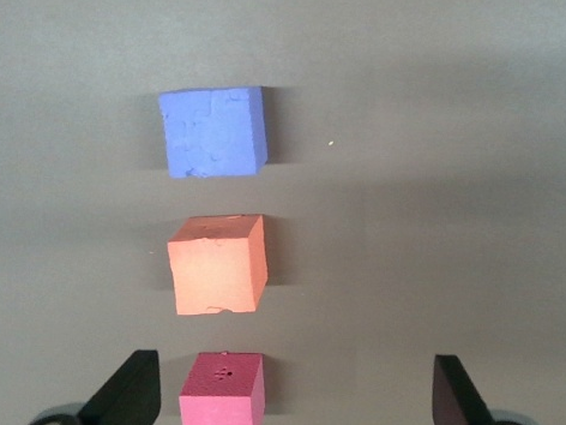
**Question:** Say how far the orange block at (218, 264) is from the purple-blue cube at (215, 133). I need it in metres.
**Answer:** 0.097

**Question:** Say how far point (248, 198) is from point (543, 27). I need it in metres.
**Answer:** 0.266

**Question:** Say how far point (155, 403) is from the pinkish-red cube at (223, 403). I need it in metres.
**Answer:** 0.254

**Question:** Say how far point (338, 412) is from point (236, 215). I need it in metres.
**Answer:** 0.219

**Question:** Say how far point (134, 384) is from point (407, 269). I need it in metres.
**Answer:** 0.303

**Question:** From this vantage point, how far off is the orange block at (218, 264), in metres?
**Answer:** 0.352

